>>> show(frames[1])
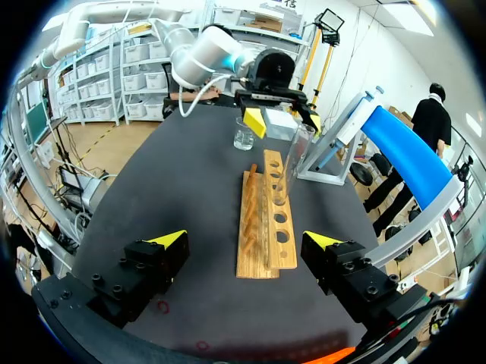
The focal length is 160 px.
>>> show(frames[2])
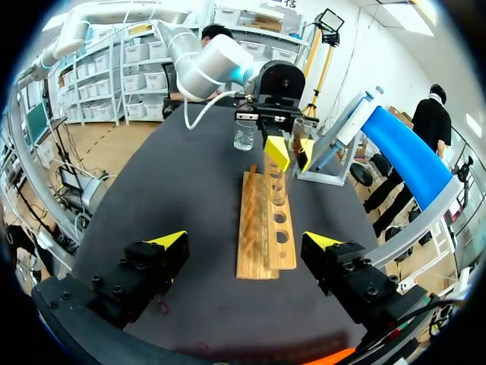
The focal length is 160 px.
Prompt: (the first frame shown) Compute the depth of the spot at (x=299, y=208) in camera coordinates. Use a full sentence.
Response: From the look of it, the spot at (x=299, y=208) is 13.6in from the camera.

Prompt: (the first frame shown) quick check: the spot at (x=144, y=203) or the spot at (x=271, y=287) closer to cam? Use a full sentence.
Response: Out of the spot at (x=144, y=203) and the spot at (x=271, y=287), closest to the camera is the spot at (x=271, y=287).

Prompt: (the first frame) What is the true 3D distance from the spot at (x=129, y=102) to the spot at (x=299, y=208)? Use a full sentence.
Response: A straight line from the spot at (x=129, y=102) to the spot at (x=299, y=208) would be 104.5in long.

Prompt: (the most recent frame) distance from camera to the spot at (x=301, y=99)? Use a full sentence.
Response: The depth of the spot at (x=301, y=99) is 83.1in.

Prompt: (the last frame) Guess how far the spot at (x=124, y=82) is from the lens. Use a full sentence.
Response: The spot at (x=124, y=82) appears at a camera distance of 56.0in.

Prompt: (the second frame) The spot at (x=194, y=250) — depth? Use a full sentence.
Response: The camera is separated from the spot at (x=194, y=250) by 9.4in.

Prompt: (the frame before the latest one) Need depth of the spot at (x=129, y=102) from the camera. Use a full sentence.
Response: In camera coordinates, the spot at (x=129, y=102) has a depth of 69.2in.

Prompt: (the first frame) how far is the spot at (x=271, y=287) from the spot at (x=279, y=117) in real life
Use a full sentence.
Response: As the crow flies, the spot at (x=279, y=117) to the spot at (x=271, y=287) is 21.1in.

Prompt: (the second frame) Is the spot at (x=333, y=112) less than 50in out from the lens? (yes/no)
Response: No

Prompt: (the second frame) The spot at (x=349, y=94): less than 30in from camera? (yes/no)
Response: No

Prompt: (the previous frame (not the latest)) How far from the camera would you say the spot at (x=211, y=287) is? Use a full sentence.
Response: The distance between the camera and the spot at (x=211, y=287) comes out to 7.8in.

